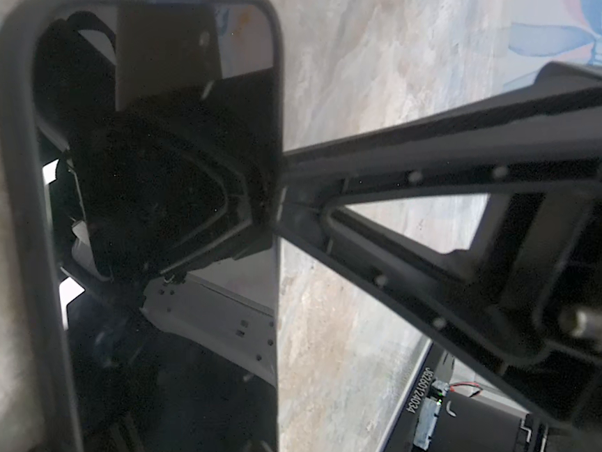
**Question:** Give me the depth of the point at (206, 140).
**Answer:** Approximately 10.4 cm.

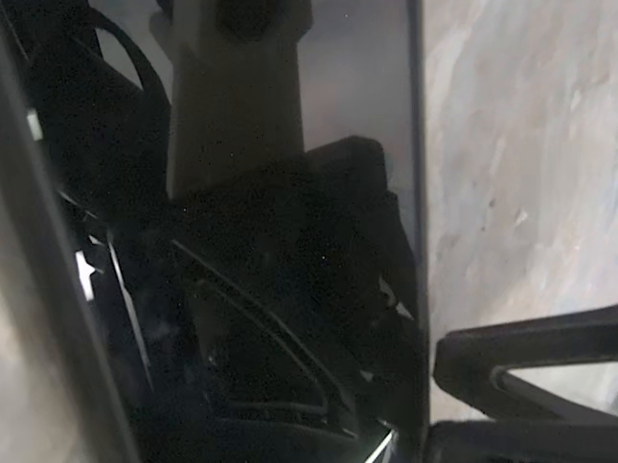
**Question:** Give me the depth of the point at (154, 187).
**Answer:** Approximately 8.0 cm.

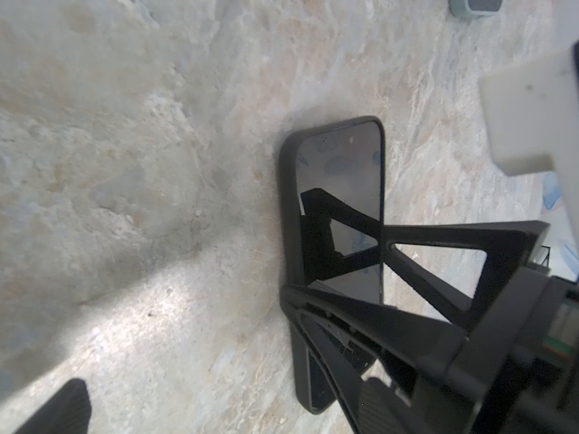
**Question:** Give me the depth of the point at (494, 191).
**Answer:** Approximately 39.2 cm.

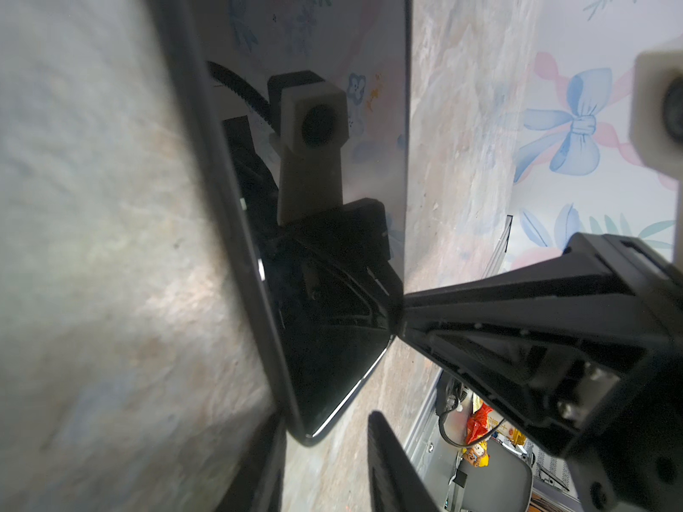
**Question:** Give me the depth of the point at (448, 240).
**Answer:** Approximately 23.0 cm.

